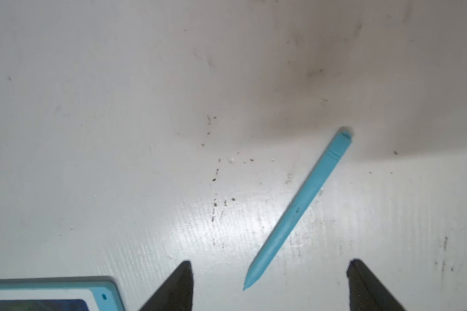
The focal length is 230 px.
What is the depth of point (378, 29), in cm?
11.2
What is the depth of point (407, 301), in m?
0.148
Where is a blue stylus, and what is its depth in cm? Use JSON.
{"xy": [337, 148], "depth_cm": 12.7}
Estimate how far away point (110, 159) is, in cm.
14.3
